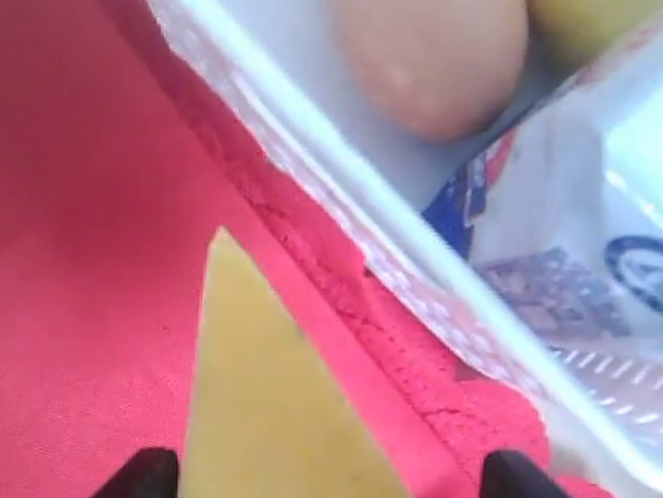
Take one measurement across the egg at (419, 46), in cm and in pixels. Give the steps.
Real size ≈ 3.9 cm
Opposite edges: (340, 46), (526, 46)
Apparent size = 526 - 340 = 186 px
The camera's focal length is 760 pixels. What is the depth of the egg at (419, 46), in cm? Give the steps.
Distance from the camera = focal length · real size / apparent size = 760 · 3.9 / 186 = 15.9 cm
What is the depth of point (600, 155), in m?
0.09
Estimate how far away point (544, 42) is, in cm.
16.9
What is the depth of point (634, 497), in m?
0.20
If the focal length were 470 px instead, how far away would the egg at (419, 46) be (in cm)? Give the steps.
Distance from the camera = focal length · real size / apparent size = 470 · 3.9 / 186 = 9.9 cm
